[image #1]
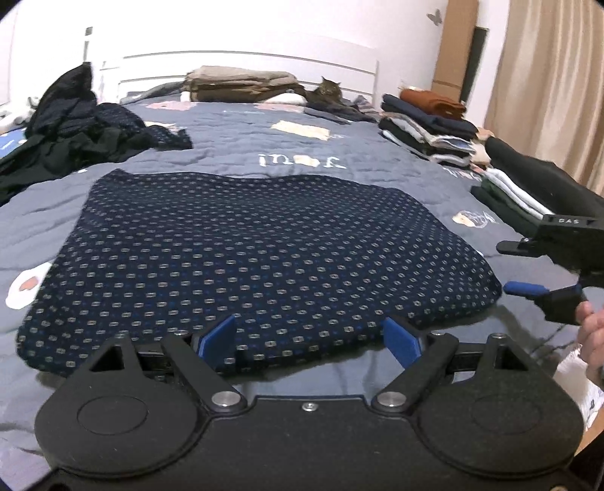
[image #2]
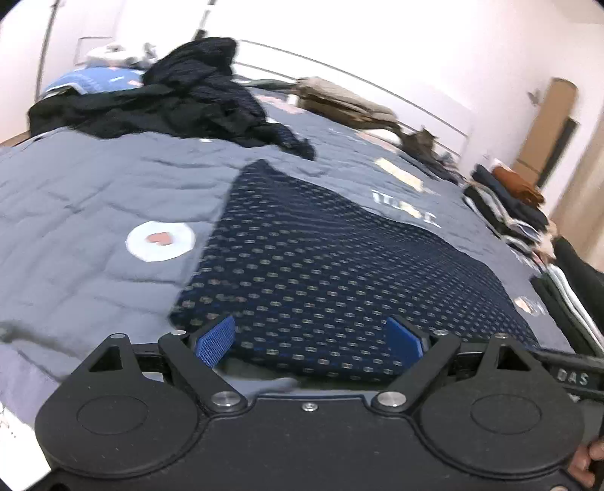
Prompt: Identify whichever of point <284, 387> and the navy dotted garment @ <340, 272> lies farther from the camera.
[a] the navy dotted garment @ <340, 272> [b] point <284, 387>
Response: a

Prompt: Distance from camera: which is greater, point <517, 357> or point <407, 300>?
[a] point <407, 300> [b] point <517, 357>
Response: a

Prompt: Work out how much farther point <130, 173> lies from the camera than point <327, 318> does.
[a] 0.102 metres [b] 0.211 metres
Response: a

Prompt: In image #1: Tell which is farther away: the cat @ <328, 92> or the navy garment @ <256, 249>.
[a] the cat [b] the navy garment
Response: a

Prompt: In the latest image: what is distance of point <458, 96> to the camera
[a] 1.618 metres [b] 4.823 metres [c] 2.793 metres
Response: a

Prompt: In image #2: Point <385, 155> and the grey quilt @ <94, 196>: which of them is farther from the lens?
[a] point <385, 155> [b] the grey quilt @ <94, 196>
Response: a

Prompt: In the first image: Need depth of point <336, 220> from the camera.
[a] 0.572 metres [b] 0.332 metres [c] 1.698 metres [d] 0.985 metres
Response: b

